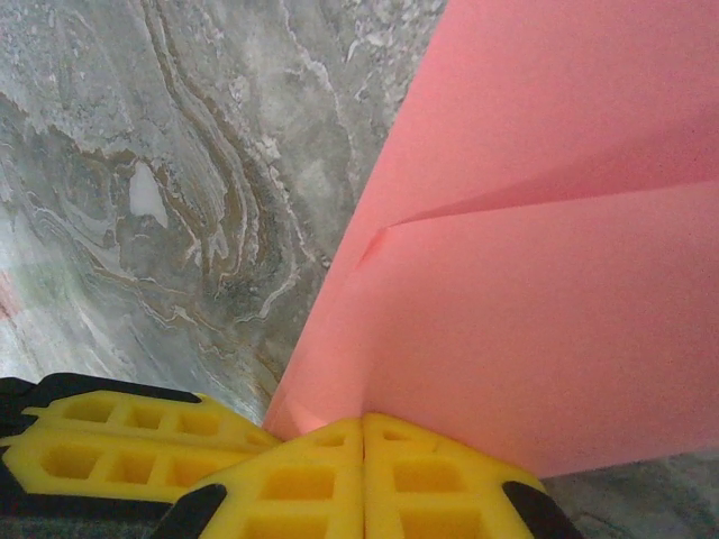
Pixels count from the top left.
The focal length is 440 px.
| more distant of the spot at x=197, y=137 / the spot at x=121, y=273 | The spot at x=121, y=273 |
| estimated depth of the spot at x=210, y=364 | 12.9 centimeters |
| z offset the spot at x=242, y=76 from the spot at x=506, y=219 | 3.1 centimeters |
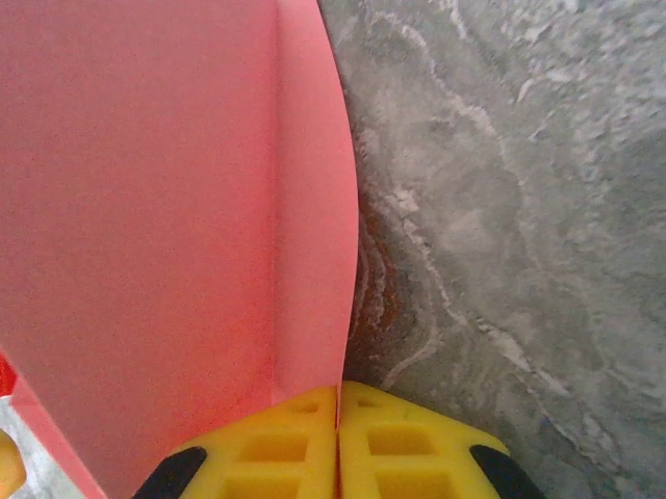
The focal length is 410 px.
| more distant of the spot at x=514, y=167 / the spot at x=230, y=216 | The spot at x=230, y=216 |
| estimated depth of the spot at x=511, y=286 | 7.0 centimeters |
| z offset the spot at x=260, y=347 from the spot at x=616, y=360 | 4.1 centimeters |
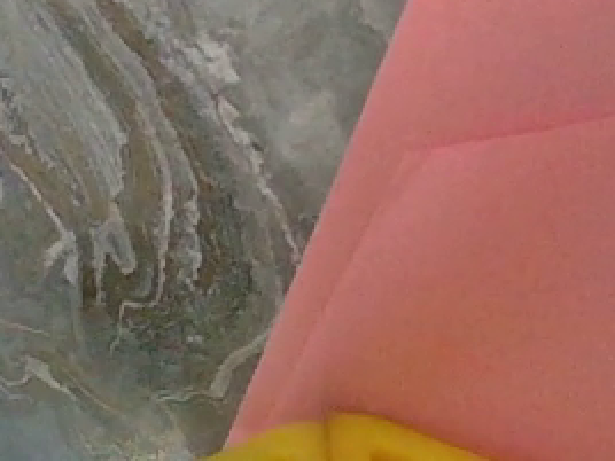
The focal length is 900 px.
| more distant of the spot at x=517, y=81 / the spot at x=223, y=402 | The spot at x=223, y=402 |
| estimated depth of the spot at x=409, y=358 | 8.6 centimeters |
